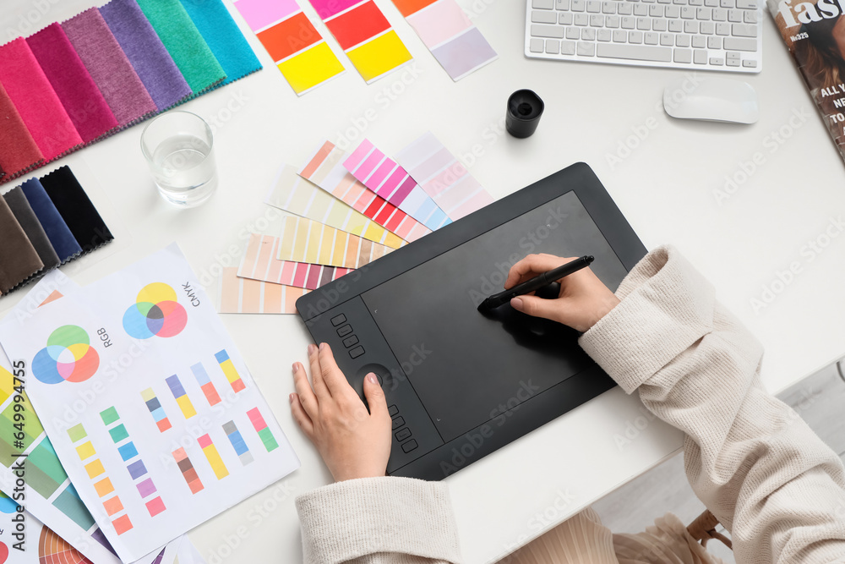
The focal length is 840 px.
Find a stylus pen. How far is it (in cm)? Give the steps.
Location: (536, 282)
Edges: (478, 308), (593, 257)
Span in the image = √((593 - 478)² + (308 - 257)²) = 126 px
Physical span ≈ 13.2 cm
Distance from the camera = focal length × physical span / span in the image = 840 × 13.2 / 126 = 88.0 cm
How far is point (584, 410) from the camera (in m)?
0.900
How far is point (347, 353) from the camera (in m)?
0.899
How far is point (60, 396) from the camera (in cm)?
86.6
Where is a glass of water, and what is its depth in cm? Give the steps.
Location: (181, 157)
Edges: (167, 112), (195, 205)
Span in the image = √((195 - 167)² + (205 - 112)²) = 97 px
Physical span ≈ 10.9 cm
Distance from the camera = focal length × physical span / span in the image = 840 × 10.9 / 97 = 94.4 cm
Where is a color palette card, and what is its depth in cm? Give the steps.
Location: (324, 208)
Edges: (273, 183), (401, 245)
Span in the image = √((401 - 273)² + (245 - 183)²) = 142 px
Physical span ≈ 16.2 cm
Distance from the camera = focal length × physical span / span in the image = 840 × 16.2 / 142 = 95.8 cm
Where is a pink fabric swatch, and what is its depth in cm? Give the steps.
Location: (72, 83)
Edges: (41, 30), (103, 135)
Span in the image = √((103 - 41)² + (135 - 30)²) = 122 px
Physical span ≈ 13.8 cm
Distance from the camera = focal length × physical span / span in the image = 840 × 13.8 / 122 = 95.0 cm
